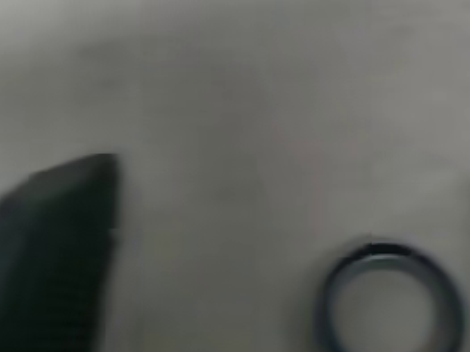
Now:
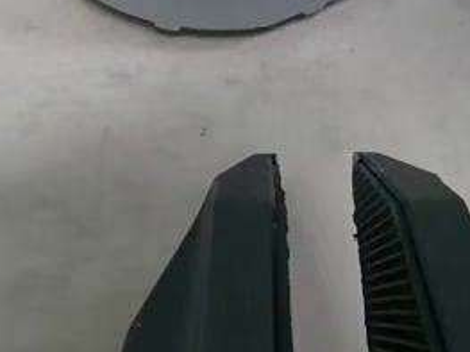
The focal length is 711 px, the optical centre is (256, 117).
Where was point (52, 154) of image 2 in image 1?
[436, 100]
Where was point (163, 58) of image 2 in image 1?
out of view
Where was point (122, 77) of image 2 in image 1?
out of view
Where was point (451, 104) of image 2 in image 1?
out of view
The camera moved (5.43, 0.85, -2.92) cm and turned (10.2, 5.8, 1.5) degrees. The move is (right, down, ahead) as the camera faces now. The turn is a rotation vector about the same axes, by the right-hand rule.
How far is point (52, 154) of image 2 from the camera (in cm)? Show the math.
Same point in image 1: (436, 100)
Lens distortion: small
Without the rotation = (436, 100) rotated by (-10.2, -5.8, -1.5) degrees = (364, 223)
Parallax in x = 364 − 52 = 312 px
Pixels from centre = 364 − 256 = 108 px
Depth = (focal length × move right − pixels from centre × move ahead) / parallax = (711 × 5.43 − 108 × (-2.92)) / 312 = (3860.73 − (-315.36)) / 312 = 4176.09 / 312 = 13.4 cm
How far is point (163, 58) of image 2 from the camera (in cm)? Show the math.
Same point in image 1: out of view, so can't triangulate
Depth ≈ 15.2 cm
